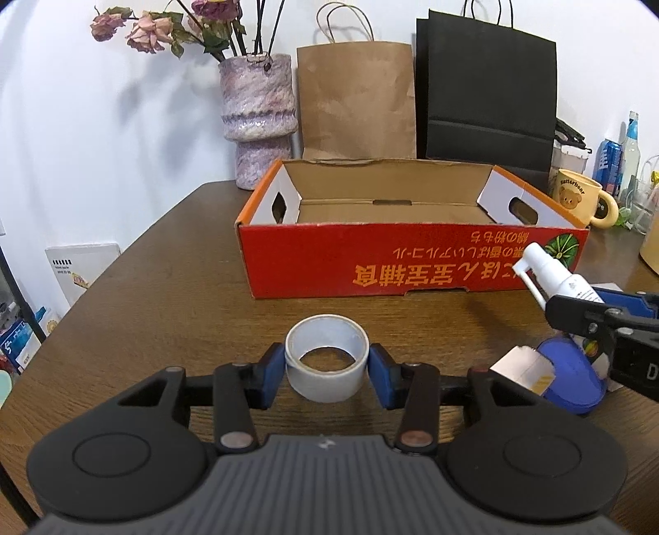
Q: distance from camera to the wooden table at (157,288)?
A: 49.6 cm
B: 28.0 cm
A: B
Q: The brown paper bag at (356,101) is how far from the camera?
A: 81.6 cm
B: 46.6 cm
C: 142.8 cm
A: B
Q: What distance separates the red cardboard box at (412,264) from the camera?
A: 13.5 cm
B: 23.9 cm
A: B
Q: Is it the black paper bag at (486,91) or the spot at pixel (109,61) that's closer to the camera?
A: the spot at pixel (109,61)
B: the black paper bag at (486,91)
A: B
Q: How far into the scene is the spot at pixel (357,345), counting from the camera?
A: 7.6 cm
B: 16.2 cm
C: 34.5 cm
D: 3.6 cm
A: B
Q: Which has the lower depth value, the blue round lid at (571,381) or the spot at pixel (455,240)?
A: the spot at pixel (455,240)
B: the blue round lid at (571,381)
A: B
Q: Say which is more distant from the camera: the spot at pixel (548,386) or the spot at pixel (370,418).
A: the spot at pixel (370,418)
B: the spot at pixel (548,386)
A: A
